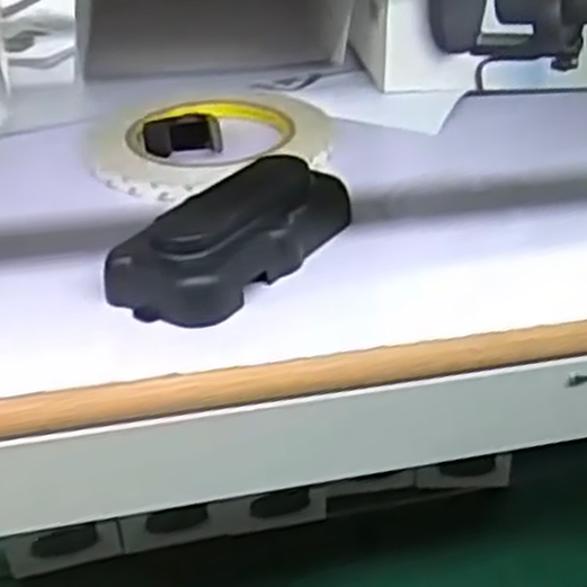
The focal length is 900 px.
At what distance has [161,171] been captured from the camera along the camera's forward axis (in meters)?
0.427

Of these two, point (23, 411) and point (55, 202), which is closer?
point (23, 411)

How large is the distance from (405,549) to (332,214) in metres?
0.823

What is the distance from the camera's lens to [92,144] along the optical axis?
0.454 m

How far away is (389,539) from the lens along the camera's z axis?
3.666 feet

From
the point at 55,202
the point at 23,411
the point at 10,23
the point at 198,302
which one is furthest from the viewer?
the point at 10,23

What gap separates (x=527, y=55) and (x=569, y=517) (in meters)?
0.655

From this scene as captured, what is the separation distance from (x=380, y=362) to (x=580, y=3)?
285 mm

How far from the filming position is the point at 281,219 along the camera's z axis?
351 mm

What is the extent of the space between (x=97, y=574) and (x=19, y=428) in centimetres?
91.5

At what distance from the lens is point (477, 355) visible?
0.312 metres

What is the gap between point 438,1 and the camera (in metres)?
0.480

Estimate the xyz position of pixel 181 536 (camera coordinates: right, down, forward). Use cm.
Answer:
(-12.1, 26.9, 101.5)

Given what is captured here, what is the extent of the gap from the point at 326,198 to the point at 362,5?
0.192 m

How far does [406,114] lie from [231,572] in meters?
0.824

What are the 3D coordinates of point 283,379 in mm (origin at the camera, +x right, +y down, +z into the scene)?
(-3, 29, 310)

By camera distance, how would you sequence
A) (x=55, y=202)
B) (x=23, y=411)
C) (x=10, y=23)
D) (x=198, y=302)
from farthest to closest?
(x=10, y=23) → (x=55, y=202) → (x=198, y=302) → (x=23, y=411)

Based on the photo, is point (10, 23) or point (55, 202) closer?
point (55, 202)

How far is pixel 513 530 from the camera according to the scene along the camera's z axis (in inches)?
41.11

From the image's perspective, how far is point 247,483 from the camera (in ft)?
1.497

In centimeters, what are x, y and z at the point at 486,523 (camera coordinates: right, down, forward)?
(23.3, 27.7, 106.6)

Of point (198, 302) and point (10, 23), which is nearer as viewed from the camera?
point (198, 302)

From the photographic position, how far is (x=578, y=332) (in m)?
0.315
